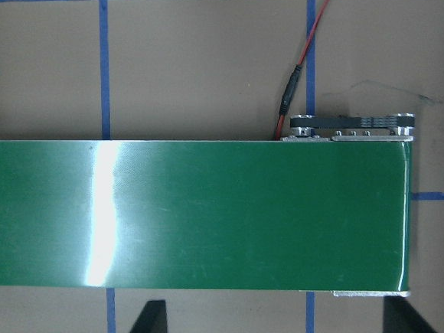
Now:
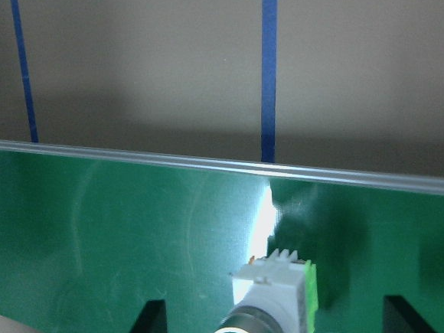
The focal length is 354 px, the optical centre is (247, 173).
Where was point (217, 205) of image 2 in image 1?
[75, 163]
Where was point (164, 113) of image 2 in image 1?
[35, 124]
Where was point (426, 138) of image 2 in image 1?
[187, 132]
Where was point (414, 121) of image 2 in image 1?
[181, 124]
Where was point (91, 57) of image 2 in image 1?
out of view
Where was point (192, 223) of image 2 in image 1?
[59, 176]
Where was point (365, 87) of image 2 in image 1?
[157, 107]
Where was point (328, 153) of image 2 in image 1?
hidden
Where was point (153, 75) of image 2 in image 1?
[27, 99]
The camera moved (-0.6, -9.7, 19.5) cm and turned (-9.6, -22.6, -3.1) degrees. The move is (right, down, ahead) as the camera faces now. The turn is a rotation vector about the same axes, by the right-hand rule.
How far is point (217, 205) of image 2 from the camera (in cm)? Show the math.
Same point in image 1: (75, 163)
Lens distortion: small
Without the rotation = (75, 163) rotated by (9.6, 22.6, 3.1) degrees = (227, 101)
Parallax in y = 101 - 205 = -104 px
Pixels from centre = 101 - 173 = -72 px
Depth = (focal length * move down - pixels from centre * move ahead) / parallax = (354 * (-9.7) - (-72) * 19.5) / (-104) = (-3433.8 - (-1404)) / (-104) = -2029.8 / (-104) = 19.5 cm
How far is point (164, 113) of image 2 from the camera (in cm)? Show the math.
Same point in image 1: (35, 124)
Lens distortion: small
Without the rotation = (35, 124) rotated by (9.6, 22.6, 3.1) degrees = (195, 65)
Parallax in y = 65 - 113 = -48 px
Pixels from centre = 65 - 173 = -108 px
Depth = (focal length * move down - pixels from centre * move ahead) / parallax = (354 * (-9.7) - (-108) * 19.5) / (-48) = (-3433.8 - (-2106)) / (-48) = -1327.8 / (-48) = 27.7 cm
